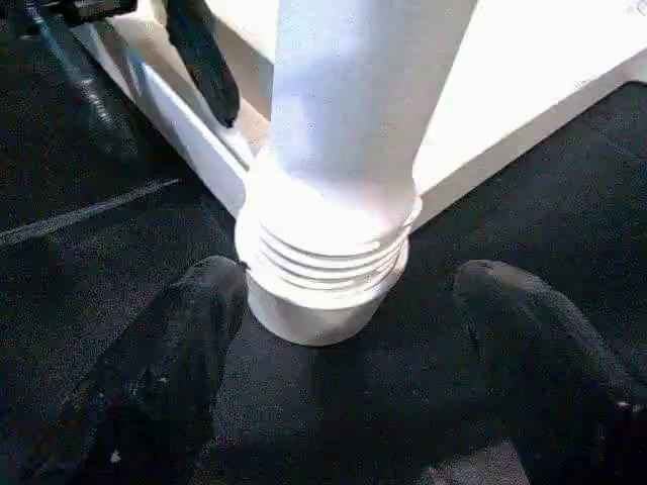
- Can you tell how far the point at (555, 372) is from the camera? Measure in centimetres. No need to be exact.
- Somewhere near 7 cm.
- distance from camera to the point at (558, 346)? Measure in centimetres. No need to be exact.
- 7 cm or so.
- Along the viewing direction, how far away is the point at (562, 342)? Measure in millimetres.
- 71 mm.
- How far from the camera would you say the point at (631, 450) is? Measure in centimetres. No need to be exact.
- About 6 cm from the camera.
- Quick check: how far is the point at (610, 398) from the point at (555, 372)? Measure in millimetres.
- Around 10 mm, point to point.
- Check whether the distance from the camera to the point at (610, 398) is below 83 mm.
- yes
